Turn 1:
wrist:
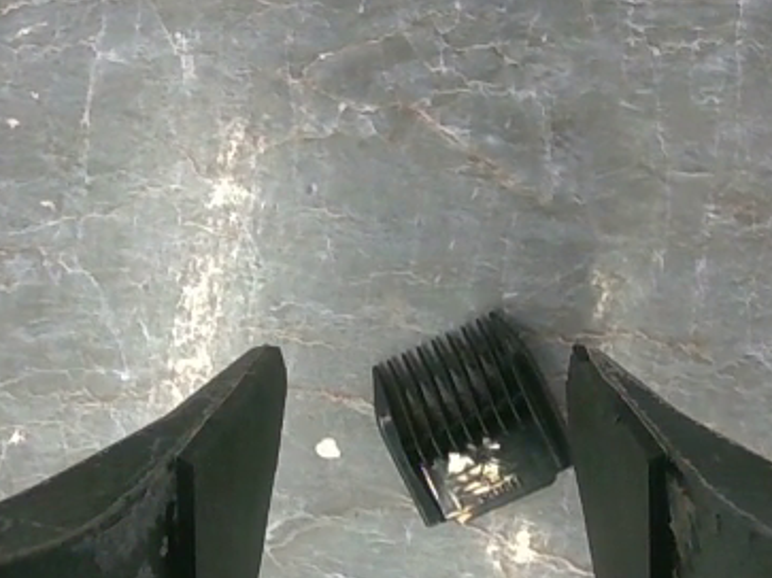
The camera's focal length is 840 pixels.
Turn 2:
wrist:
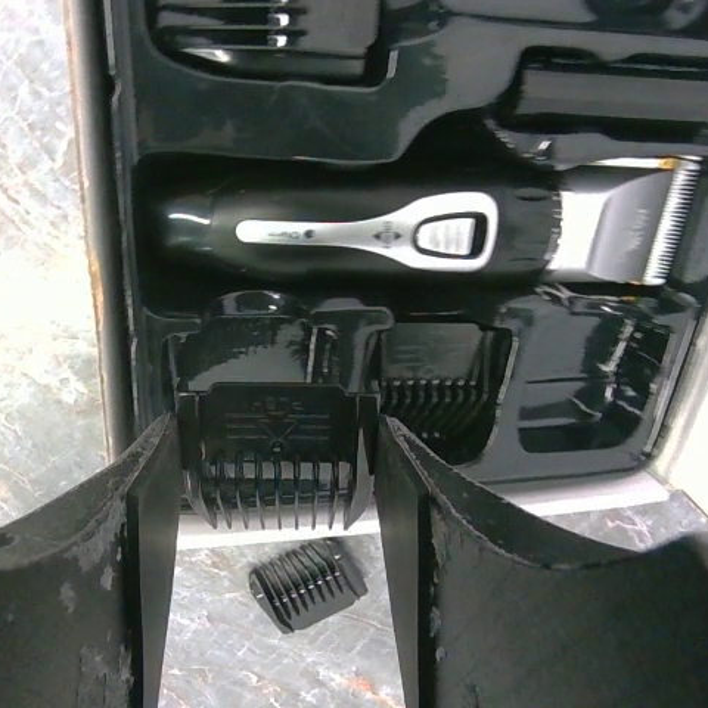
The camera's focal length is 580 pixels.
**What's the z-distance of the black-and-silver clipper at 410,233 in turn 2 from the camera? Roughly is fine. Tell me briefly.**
The black-and-silver clipper at 410,233 in turn 2 sits about 17 cm away.

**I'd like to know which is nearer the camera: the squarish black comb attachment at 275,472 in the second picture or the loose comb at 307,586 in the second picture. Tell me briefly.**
The squarish black comb attachment is closest.

